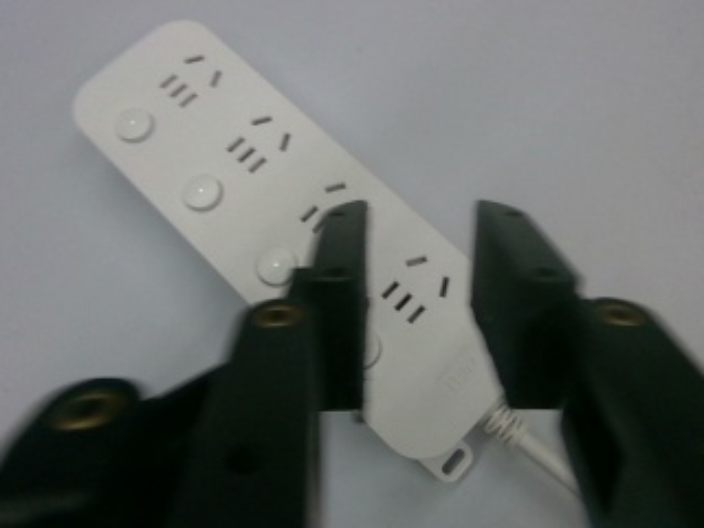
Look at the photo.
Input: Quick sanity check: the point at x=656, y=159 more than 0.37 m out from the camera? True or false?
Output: false
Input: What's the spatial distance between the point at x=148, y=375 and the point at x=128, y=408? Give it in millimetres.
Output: 148 mm
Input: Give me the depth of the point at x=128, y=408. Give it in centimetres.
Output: 6.5 cm
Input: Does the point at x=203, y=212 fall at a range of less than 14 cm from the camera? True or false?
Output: false
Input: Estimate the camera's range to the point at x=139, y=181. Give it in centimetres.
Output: 19.0 cm
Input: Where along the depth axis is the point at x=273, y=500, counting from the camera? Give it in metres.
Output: 0.049 m
